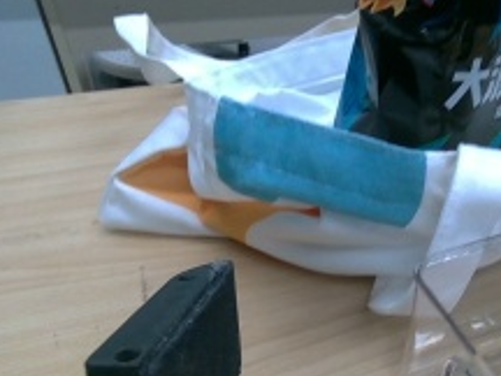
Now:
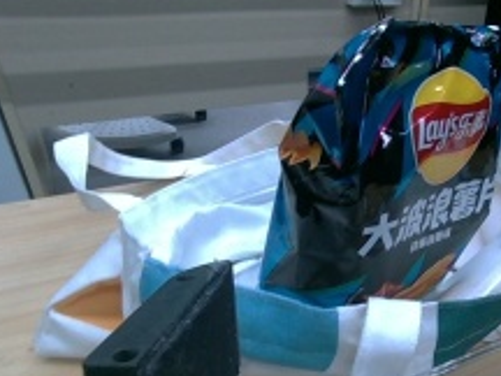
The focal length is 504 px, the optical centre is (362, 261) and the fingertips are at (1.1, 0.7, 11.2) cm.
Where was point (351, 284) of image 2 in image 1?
[433, 143]
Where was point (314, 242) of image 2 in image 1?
[391, 103]
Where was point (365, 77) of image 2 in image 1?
out of view
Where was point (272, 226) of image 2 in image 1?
[344, 95]
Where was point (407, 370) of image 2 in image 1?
[495, 226]
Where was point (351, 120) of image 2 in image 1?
out of view
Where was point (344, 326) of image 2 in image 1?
[431, 173]
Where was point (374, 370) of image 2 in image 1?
[464, 218]
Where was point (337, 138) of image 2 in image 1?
out of view
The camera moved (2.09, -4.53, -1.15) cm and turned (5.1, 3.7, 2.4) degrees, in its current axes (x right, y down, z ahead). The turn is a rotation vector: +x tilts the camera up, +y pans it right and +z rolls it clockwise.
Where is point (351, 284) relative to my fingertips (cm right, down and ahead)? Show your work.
In image 1: (433, 143)
Lens distortion: small
Without the rotation = (433, 143) rotated by (-5.1, -3.7, -2.4) degrees = (395, 188)
Disparity in y = 188 - 284 = -96 px
Pixels from centre = 188 - 261 = -73 px
Depth = (focal length * move down - pixels from centre * move ahead) / disparity = (504 * (-4.53) - (-73) * (-1.15)) / (-96) = (-2283.12 - 83.95) / (-96) = -2367.07 / (-96) = 24.7 cm
Right of the camera = (x - centre x) * depth / focal length = (351 - 362) * 24.7 / 504 = -0.5 cm
Down from the camera = (y - centre y) * depth / focal length = (284 - 261) * 24.7 / 504 = 1.1 cm
From the fingertips = (right, down, depth) - fingertips = (-0.5, 1.1, 24.7) - (1.1, 0.7, 11.2) = (-1.6, 0.4, 13.5) cm
Between the fingers? no
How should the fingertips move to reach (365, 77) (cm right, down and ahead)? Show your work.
In image 1: out of view, so can't triangulate
Estimated depth: about 20.5 cm
Right of the camera = (x - centre x) * depth / focal length = (365 - 362) * 20.5 / 504 = 0.1 cm
Down from the camera = (y - centre y) * depth / focal length = (77 - 261) * 20.5 / 504 = -7.5 cm
From the fingertips = (right, down, depth) - fingertips = (0.1, -7.5, 20.5) - (1.1, 0.7, 11.2) = (-1.0, -8.2, 9.3) cm
Between the fingers? no
